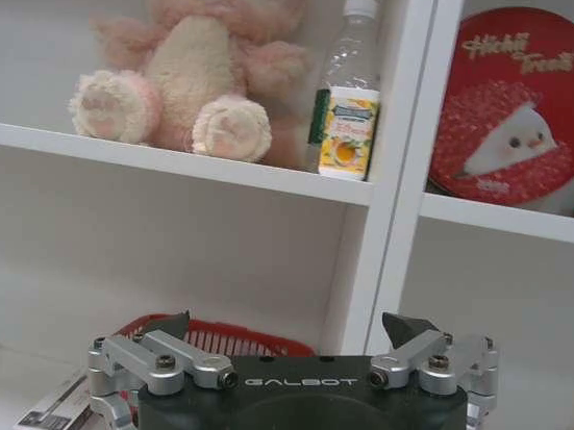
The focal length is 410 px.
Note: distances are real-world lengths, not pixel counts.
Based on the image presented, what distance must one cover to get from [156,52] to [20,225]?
36.0cm

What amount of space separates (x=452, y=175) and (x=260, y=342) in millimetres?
334

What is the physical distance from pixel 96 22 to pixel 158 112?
155mm

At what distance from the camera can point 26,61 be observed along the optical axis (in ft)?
1.89

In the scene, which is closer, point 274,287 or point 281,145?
point 281,145

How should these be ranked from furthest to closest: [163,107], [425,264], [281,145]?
[425,264] > [281,145] > [163,107]

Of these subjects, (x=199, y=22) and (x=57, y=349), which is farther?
(x=57, y=349)

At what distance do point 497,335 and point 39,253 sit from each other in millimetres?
677

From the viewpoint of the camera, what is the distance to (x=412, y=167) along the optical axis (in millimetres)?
317

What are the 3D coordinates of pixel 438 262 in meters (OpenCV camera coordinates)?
(0.204, 0.065, 0.559)

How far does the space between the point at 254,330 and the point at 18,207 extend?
405mm

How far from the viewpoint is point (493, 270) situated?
1.817 ft

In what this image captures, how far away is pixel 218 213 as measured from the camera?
0.58 m

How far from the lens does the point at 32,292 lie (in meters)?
0.61

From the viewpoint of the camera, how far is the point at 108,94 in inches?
13.81

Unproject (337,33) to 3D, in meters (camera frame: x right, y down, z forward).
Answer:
(0.065, -0.236, 0.538)

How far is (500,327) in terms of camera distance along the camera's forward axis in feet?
1.84

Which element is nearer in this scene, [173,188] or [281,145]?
[281,145]

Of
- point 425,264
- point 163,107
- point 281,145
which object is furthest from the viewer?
point 425,264

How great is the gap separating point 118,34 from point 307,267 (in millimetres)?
372

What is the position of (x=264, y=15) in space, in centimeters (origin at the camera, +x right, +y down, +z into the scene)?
(-2.6, -22.6, 46.3)

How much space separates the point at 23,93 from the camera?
58.1 centimetres

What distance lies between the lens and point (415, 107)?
1.035 ft
